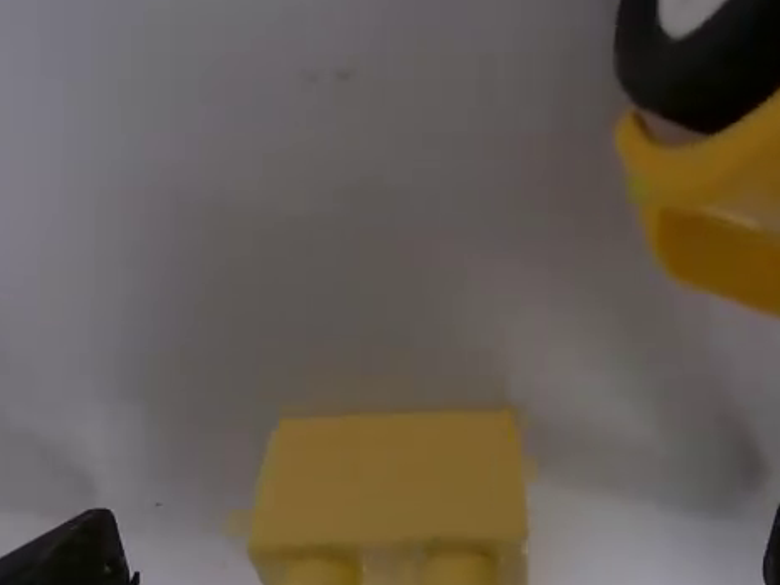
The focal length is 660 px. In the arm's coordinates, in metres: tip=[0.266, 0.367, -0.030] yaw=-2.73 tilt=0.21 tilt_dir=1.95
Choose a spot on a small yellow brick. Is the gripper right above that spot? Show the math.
Small yellow brick: at (392, 483)
Going straight down, the gripper lands at: (447, 543)
Error right in the picture ≈ -0.006 m
Error up in the picture ≈ 0.020 m
Picture right, in the arm's axes = (cos(yaw), sin(yaw)) = (cos(-2.73), sin(-2.73)) = (-0.916, -0.400)
Picture up, in the arm's axes = (-sin(yaw), cos(yaw)) = (0.400, -0.916)
Move = error right · picture right + error up · picture up = -0.006 · (-0.916, -0.400) + 0.020 · (0.400, -0.916) = (0.013, -0.016) m
New position = tip + move = (0.266, 0.367) + (0.013, -0.016) = (0.279, 0.351) m
Length of the move = √(0.013² + (-0.016)²) = 0.021 m
Lined up (within 0.02 m)? 0.021 ≥ 0.02, so no
